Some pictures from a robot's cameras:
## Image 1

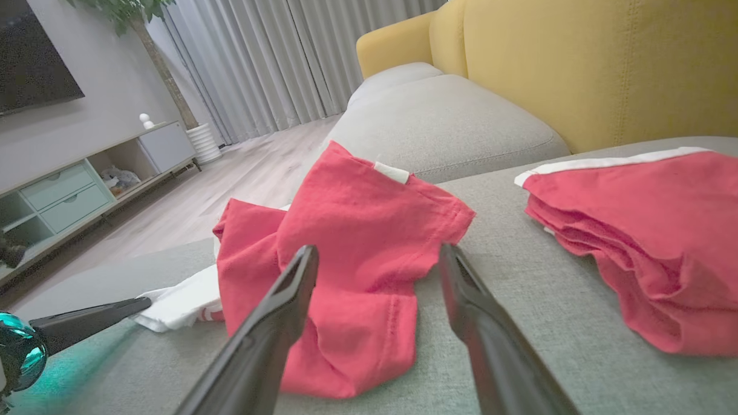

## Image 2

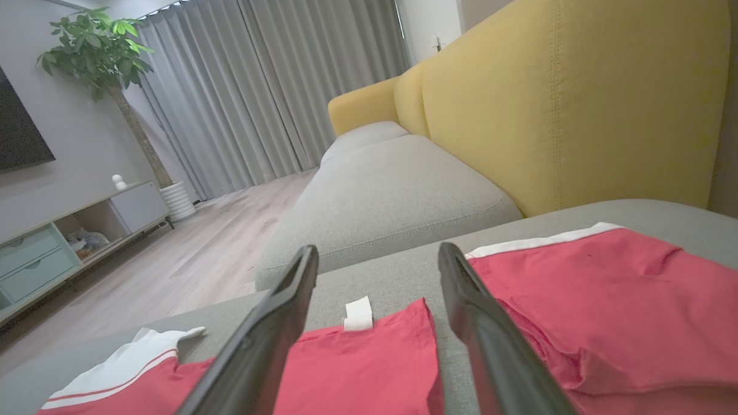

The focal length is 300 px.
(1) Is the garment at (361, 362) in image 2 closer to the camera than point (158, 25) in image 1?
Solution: yes
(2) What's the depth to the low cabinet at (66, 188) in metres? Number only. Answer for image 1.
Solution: 1.75
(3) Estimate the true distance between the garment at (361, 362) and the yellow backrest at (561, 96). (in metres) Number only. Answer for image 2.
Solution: 0.47
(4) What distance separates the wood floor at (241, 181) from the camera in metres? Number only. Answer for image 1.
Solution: 2.15
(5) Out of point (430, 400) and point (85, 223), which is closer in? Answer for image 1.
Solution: point (430, 400)
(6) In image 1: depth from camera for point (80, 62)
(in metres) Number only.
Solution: 2.32
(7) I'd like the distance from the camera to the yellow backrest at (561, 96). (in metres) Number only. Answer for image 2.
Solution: 0.45
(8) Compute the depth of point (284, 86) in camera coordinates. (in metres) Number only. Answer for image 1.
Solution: 3.55
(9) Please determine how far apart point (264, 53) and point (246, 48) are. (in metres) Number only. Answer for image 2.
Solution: 0.20
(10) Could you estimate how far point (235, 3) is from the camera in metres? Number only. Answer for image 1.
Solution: 3.22
